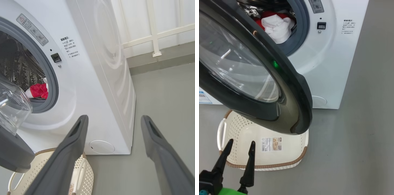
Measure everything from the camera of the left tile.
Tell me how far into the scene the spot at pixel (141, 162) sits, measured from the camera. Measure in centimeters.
~49.0 cm
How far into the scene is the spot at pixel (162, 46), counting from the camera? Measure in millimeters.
~1078 mm
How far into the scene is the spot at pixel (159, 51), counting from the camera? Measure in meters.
~0.989 m
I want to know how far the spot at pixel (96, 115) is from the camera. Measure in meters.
~0.419 m
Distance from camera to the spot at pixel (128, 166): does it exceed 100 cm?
no
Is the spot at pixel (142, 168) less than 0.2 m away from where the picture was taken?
no
